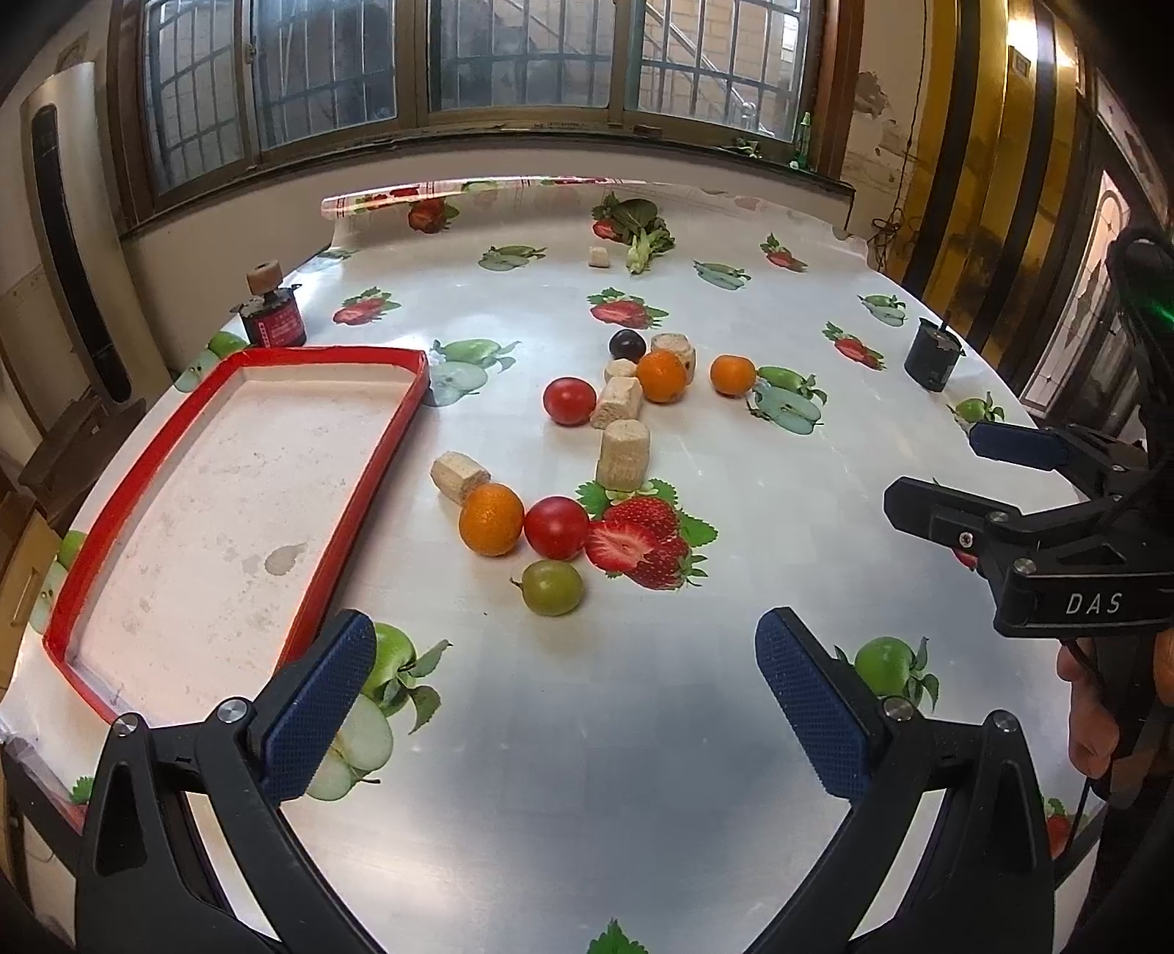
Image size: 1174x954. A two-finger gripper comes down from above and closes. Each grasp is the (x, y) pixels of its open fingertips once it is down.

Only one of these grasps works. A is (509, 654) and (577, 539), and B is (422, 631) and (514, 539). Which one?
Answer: A

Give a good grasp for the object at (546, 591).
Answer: [[501, 594], [602, 596]]

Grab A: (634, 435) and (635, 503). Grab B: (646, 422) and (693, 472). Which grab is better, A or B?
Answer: A

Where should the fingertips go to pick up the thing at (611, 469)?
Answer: [[582, 459], [662, 474]]

